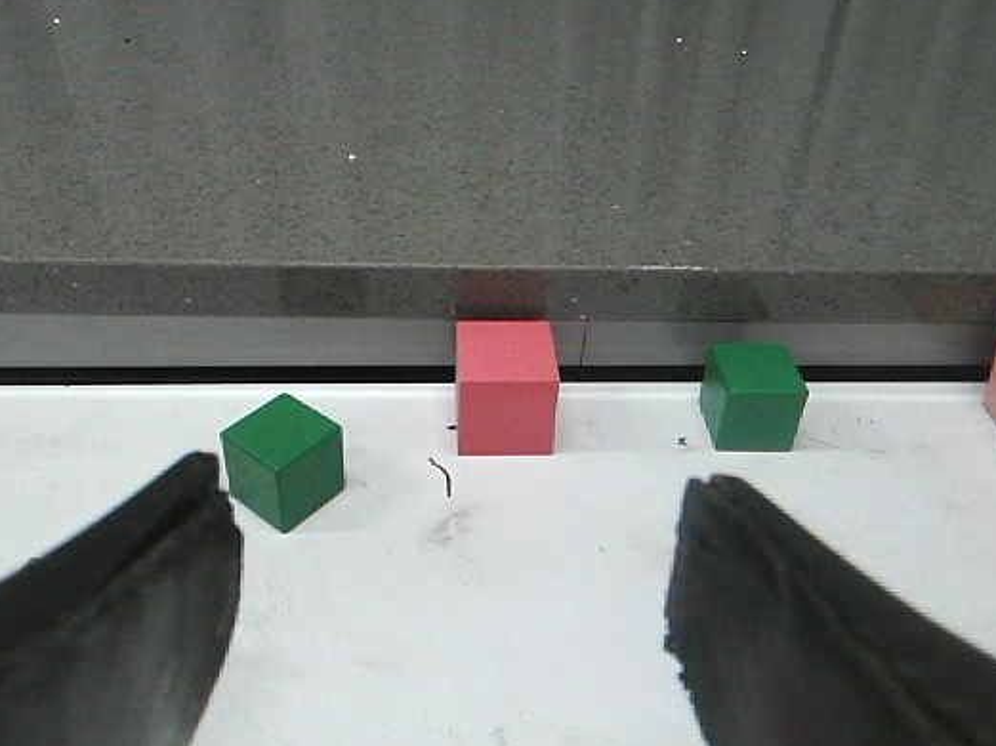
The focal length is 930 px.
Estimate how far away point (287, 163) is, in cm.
68.3
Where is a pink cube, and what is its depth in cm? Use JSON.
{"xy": [504, 357], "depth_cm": 55.7}
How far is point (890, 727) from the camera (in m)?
0.072
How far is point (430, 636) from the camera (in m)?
0.467
